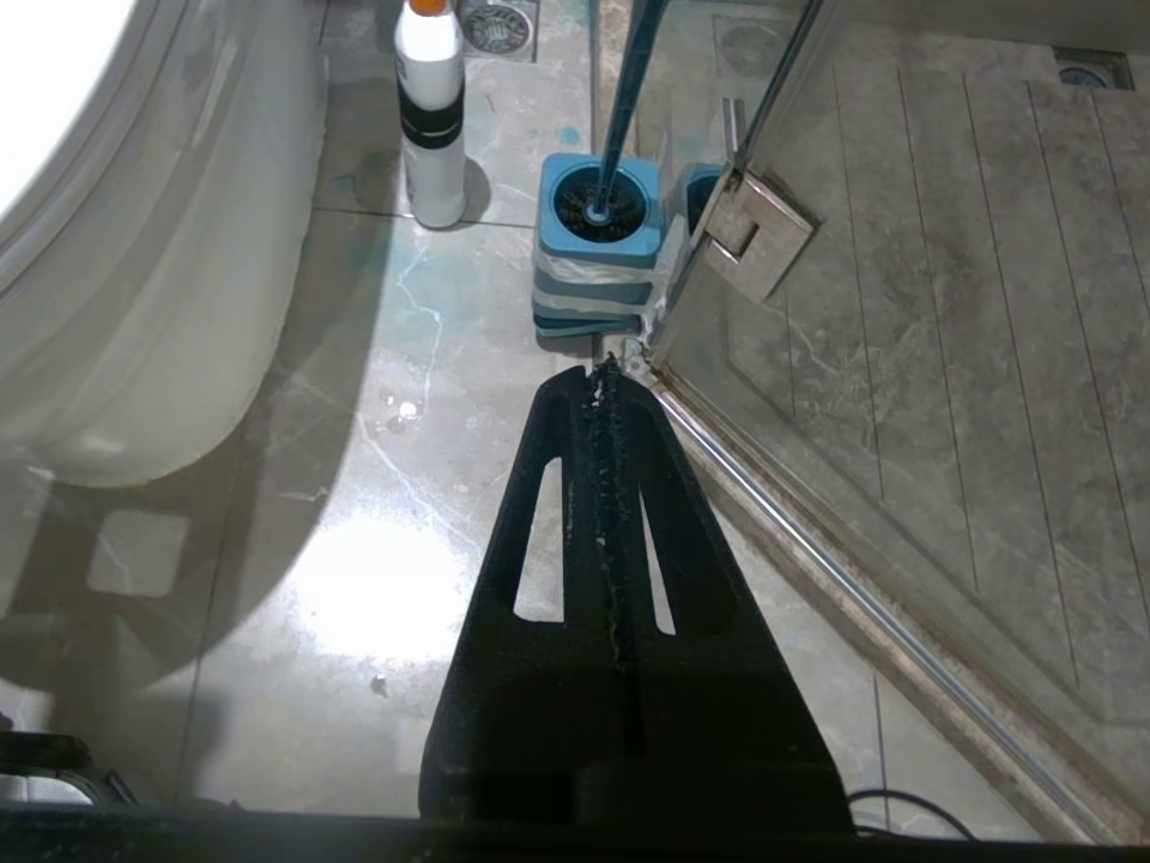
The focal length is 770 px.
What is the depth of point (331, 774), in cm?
63.6
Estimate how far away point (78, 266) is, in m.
0.367
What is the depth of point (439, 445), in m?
0.736
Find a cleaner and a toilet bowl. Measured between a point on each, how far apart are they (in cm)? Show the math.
Cleaner: at (431, 70), depth ≈ 62.4 cm
Toilet bowl: at (31, 160), depth ≈ 31.8 cm
Gap in the image plane ≈ 22.3 cm
Depth gap = 62.4 - 31.8 = 30.6 cm
Distance = sqrt(gap in the image plane^2 + depth gap^2) = sqrt(22.3^2 + 30.6^2) = 37.9 cm
